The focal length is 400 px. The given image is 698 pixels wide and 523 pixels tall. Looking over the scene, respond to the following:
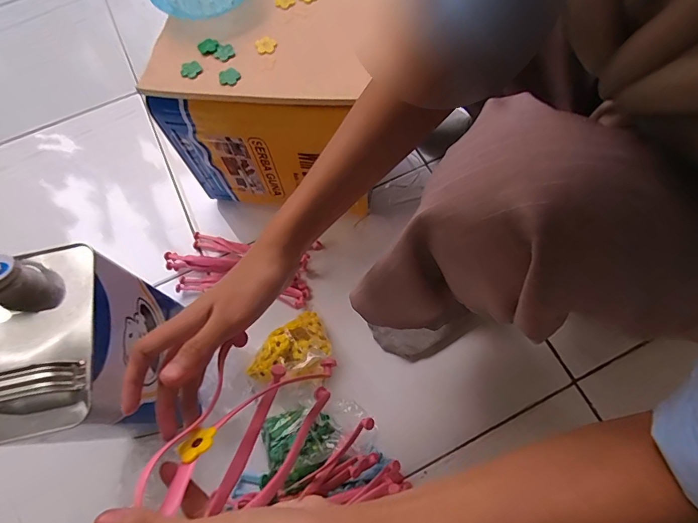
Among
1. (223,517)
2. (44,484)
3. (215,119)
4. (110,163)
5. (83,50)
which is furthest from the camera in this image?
(83,50)

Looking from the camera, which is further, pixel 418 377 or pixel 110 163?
pixel 110 163

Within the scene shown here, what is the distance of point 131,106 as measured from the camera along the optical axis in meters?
0.793

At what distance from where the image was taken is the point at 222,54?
0.447 metres

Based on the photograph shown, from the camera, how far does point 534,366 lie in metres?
0.548

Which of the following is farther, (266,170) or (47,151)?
(47,151)

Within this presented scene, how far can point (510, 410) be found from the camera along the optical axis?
0.533 metres

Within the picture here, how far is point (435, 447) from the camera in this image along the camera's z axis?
518 millimetres

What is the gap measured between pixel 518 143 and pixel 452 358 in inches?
16.09

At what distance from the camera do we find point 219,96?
42.9 cm

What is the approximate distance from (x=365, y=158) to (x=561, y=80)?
25.4 centimetres

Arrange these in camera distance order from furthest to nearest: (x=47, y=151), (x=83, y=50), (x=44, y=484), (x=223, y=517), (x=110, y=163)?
(x=83, y=50)
(x=110, y=163)
(x=47, y=151)
(x=44, y=484)
(x=223, y=517)

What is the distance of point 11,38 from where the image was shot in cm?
88.2

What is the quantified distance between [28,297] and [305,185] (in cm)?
28.3

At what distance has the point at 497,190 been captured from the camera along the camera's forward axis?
0.203 metres

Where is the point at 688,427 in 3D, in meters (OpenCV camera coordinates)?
(0.175, 0.086, 0.206)

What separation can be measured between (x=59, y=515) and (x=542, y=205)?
651 millimetres

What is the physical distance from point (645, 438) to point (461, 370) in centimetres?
32.8

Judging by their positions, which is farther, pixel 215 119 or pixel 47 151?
pixel 47 151

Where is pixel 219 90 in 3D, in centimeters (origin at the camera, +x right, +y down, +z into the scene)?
(-13.9, -18.4, 42.9)

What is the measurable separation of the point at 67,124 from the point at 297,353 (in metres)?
0.636

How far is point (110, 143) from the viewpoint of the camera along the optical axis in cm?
85.0

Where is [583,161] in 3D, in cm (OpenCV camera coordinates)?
(11.3, -4.8, 19.4)
